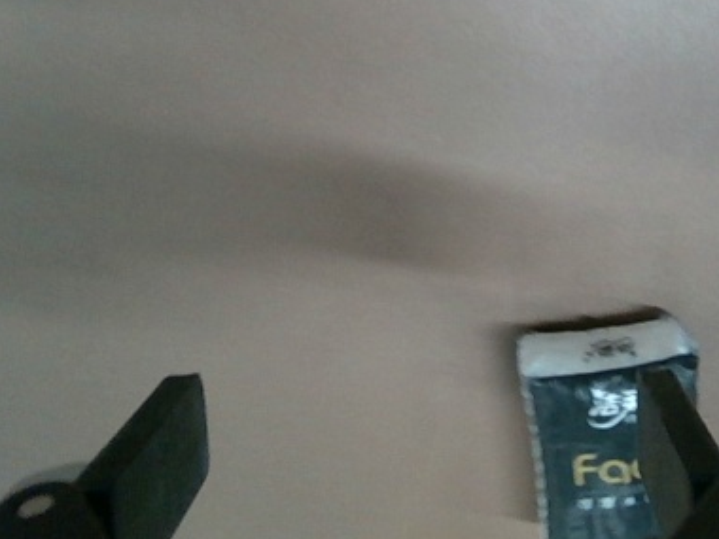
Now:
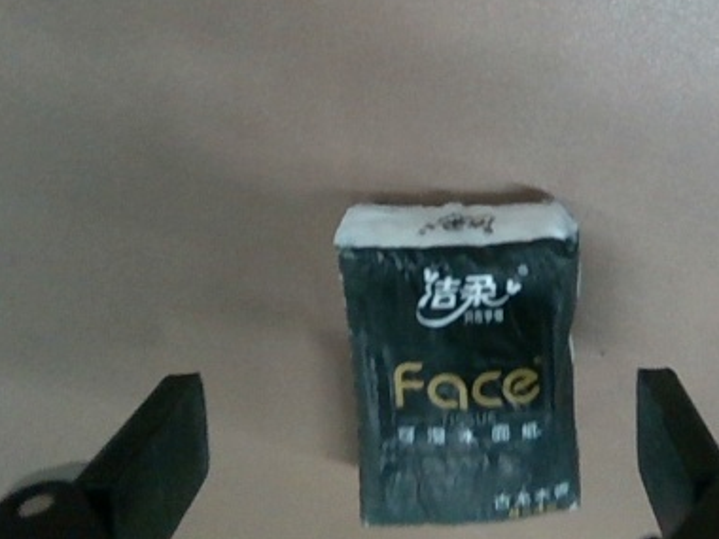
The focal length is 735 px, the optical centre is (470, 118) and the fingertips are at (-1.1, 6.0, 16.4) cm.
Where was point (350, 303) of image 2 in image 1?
[539, 414]
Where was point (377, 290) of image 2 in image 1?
[558, 405]
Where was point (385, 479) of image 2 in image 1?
[568, 535]
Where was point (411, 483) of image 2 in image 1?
[587, 537]
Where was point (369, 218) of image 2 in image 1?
[542, 350]
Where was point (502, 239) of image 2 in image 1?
[644, 360]
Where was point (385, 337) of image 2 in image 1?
[567, 438]
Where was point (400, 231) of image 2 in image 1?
[569, 360]
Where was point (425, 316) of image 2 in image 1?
[596, 421]
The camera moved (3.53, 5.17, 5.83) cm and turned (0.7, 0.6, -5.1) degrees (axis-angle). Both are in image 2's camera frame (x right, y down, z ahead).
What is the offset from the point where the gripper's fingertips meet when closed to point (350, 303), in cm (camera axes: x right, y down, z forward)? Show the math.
Match in image 1: (539, 414)
Lens distortion: small
Corrected for the turn = (539, 414) rotated by (-0.7, -0.6, 5.1) degrees = (504, 429)
Parallax in x = 504 − 350 = 154 px
Pixels from centre = 504 − 470 = 34 px
Depth = (focal length × move right − pixels from centre × move ahead) / parallax = (735 × 3.53 − 34 × 5.83) / 154 = (2594.55 − 198.22) / 154 = 2396.33 / 154 = 15.6 cm
Right of the camera = (x − centre x) × depth / focal length = (350 − 470) × 15.6 / 735 = -2.5 cm
Down from the camera = (y − centre y) × depth / focal length = (303 − 118) × 15.6 / 735 = 3.9 cm
From the fingertips = (right, down, depth) − fingertips = (-2.5, 3.9, 15.6) − (-1.1, 6.0, 16.4) = (-1.4, -2.1, -0.8) cm
Would the fingertips close on that exact spot? no
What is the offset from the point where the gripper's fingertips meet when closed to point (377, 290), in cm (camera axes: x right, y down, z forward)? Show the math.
Match in image 1: (558, 405)
Lens distortion: small
Corrected for the turn = (558, 405) rotated by (-0.7, -0.6, 5.1) degrees = (524, 421)
Parallax in x = 524 − 377 = 147 px
Pixels from centre = 524 − 470 = 54 px
Depth = (focal length × move right − pixels from centre × move ahead) / parallax = (735 × 3.53 − 54 × 5.83) / 147 = (2594.55 − 314.82) / 147 = 2279.73 / 147 = 15.5 cm
Right of the camera = (x − centre x) × depth / focal length = (377 − 470) × 15.5 / 735 = -2.0 cm
Down from the camera = (y − centre y) × depth / focal length = (290 − 118) × 15.5 / 735 = 3.6 cm
From the fingertips = (right, down, depth) − fingertips = (-2.0, 3.6, 15.5) − (-1.1, 6.0, 16.4) = (-0.9, -2.4, -0.9) cm
Would the fingertips close on that exact spot? no
